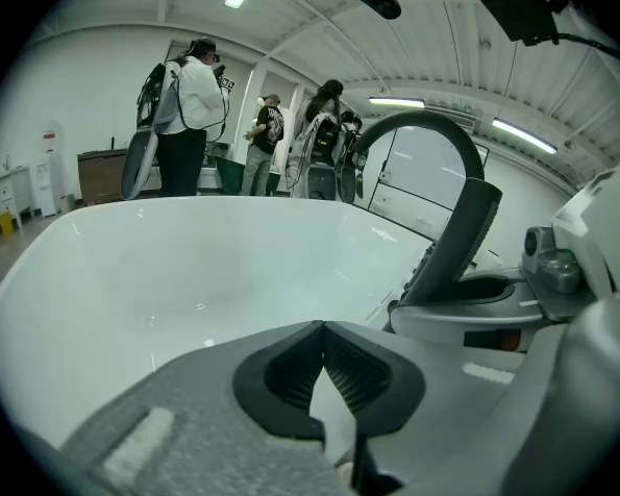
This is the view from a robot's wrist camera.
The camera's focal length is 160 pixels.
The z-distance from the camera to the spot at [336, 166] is 124 centimeters.
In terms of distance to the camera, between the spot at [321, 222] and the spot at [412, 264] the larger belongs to the spot at [321, 222].
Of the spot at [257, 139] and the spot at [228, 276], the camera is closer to the spot at [228, 276].
